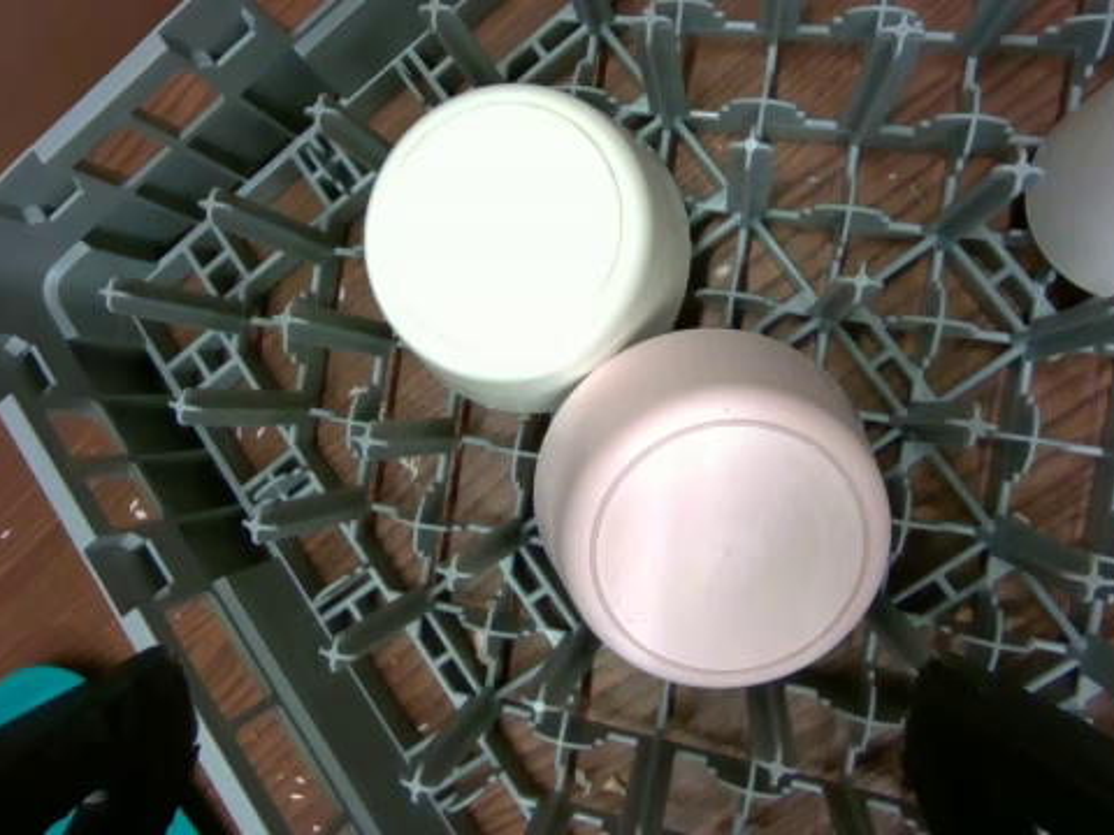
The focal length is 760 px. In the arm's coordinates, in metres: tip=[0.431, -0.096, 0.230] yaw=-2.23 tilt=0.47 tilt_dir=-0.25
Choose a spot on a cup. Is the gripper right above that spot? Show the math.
Cup: at (711, 509)
Going straight down, the gripper lands at: (638, 534)
Gap right in the image ≈ 0.022 m
Gap up in the image ≈ 0.008 m
Image right, in the arm's axes = (cos(yaw), sin(yaw)) = (cos(-2.23), sin(-2.23)) = (-0.612, -0.790)
Image up, in the arm's axes = (-sin(yaw), cos(yaw)) = (0.790, -0.612)
Move = gap right × image right + gap up × image up = 0.022 × (-0.612, -0.790) + 0.008 × (0.790, -0.612) = (-0.007, -0.022) m
New position = tip + move = (0.431, -0.096) + (-0.007, -0.022) = (0.424, -0.118) m
Distance to move = √((-0.007)² + (-0.022)²) = 0.023 m
Lined up (within 0.02 m)? 0.023 ≥ 0.02, so no
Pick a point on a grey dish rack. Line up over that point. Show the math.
Grey dish rack: at (154, 293)
Going straight down, the gripper lands at: (638, 534)
Gap right in the image ≈ -0.192 m
Gap up in the image ≈ 0.081 m
Image right, in the arm's axes = (cos(yaw), sin(yaw)) = (cos(-2.23), sin(-2.23)) = (-0.612, -0.790)
Image up, in the arm's axes = (-sin(yaw), cos(yaw)) = (0.790, -0.612)
Move = gap right × image right + gap up × image up = -0.192 × (-0.612, -0.790) + 0.081 × (0.790, -0.612) = (0.181, 0.102) m
New position = tip + move = (0.431, -0.096) + (0.181, 0.102) = (0.612, 0.006) m
Distance to move = √(0.181² + 0.102²) = 0.208 m
Lined up to begin with (within 0.02 m)? 0.208 ≥ 0.02, so no
